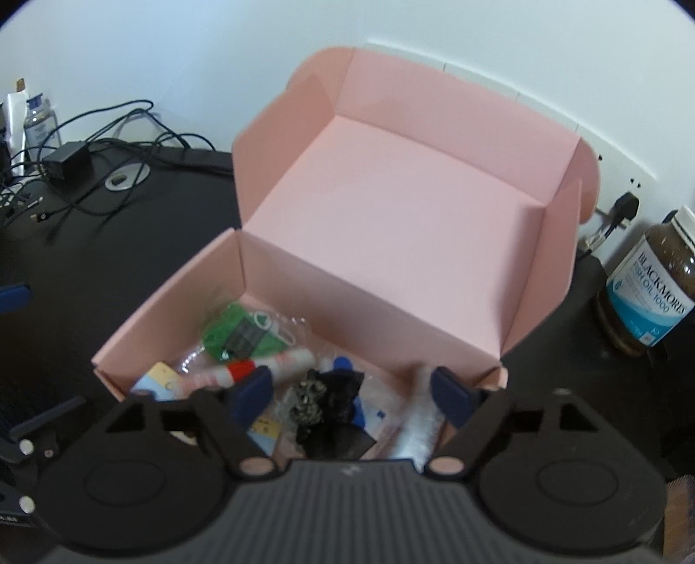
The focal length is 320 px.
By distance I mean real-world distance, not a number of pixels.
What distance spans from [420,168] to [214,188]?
22.0cm

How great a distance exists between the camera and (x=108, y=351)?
11.8 cm

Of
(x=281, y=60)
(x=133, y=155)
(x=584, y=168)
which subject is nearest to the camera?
(x=584, y=168)

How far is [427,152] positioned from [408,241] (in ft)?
0.231

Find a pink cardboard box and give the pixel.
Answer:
(174, 313)

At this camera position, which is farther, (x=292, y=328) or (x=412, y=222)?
(x=292, y=328)

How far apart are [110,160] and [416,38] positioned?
15.92 inches

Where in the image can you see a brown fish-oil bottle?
[647,286]

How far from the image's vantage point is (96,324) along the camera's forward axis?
7.19 inches

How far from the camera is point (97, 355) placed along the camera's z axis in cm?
11.5

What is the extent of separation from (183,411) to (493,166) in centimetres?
21.3

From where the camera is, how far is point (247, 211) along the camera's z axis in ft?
0.579

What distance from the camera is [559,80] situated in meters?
0.236

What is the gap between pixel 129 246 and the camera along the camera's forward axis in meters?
0.234

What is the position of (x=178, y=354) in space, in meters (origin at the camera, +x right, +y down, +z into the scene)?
(-0.102, 0.035, 0.170)

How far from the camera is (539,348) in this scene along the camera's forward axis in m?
0.242

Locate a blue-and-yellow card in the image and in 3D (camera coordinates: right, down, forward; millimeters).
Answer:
[157,382], at (-94, 42, 133)

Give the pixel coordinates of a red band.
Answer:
[241, 372]

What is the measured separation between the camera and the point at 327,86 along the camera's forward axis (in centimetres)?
18.7

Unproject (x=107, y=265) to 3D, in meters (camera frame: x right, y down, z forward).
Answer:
(-0.207, -0.026, 0.217)
